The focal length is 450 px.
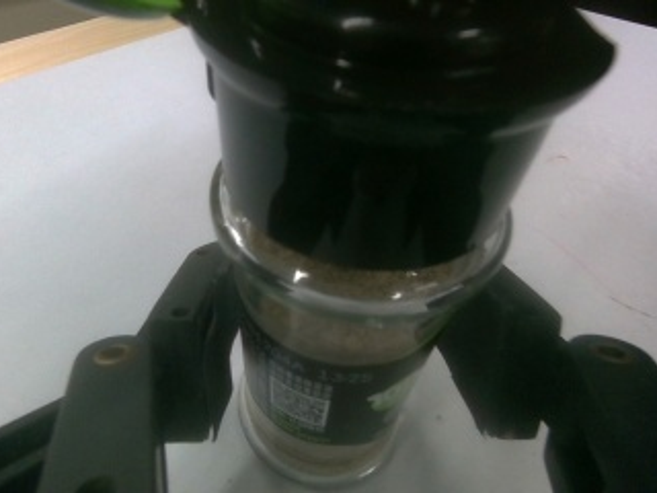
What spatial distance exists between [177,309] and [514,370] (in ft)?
0.166

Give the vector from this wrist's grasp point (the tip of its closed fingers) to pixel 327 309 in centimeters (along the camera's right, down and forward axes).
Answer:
(0.0, 0.0, -6.2)

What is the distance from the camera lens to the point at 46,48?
0.300 m

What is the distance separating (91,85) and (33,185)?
0.084 metres

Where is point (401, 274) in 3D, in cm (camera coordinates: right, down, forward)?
(0.8, 0.3, 5.2)

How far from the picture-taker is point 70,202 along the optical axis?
0.547 feet

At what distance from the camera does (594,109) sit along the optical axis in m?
0.258

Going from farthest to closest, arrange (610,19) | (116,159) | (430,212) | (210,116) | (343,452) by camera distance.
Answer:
(610,19) → (210,116) → (116,159) → (343,452) → (430,212)

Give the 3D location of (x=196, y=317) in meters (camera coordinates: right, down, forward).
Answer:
(-0.019, 0.010, 0.064)

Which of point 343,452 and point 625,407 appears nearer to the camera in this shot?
point 625,407

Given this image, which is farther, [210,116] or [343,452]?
[210,116]

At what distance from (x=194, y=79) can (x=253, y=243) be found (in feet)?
0.721

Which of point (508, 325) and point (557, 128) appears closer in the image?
point (508, 325)

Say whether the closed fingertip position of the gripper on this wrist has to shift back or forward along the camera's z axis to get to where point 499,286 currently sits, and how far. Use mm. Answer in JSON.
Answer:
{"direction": "back", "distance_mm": 38}

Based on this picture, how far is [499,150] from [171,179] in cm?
16.2

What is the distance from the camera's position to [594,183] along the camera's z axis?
0.209 metres

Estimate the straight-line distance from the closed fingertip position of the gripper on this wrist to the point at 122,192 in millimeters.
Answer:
107

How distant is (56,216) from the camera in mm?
161

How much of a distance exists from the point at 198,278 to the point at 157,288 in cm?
7.9

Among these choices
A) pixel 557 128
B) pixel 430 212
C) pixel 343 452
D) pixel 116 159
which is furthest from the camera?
pixel 557 128

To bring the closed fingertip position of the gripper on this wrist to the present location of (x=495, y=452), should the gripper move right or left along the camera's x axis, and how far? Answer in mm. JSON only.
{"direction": "right", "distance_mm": 44}

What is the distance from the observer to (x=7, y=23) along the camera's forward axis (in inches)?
45.46

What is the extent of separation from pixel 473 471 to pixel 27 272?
0.149 m

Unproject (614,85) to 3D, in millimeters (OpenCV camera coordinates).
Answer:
(172, -97, 282)

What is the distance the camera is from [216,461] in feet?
0.361

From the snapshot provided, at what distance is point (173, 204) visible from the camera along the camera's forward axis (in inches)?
6.79

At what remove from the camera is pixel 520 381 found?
67 millimetres
